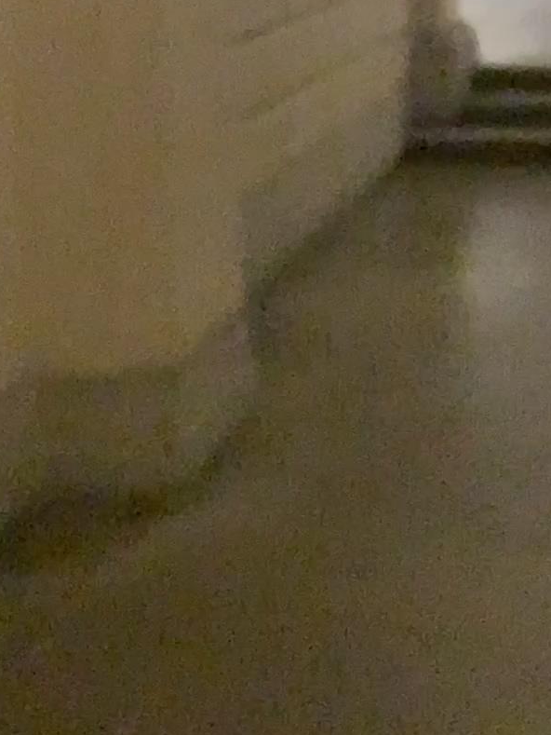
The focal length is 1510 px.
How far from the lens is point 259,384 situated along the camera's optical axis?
431 centimetres

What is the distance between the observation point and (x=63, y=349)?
350cm

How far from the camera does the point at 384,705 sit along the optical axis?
2.80 meters

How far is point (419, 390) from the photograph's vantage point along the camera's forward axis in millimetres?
4331

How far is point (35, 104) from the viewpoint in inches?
132

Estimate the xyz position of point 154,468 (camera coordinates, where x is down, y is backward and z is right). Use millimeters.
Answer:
(233, -3621, -285)

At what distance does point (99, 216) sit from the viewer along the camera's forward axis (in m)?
3.45

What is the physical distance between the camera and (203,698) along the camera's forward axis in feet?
9.29

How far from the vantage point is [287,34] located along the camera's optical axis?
4425mm

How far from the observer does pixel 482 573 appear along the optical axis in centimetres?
327

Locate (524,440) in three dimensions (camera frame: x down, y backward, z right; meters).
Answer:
(0.19, -3.97, 0.65)
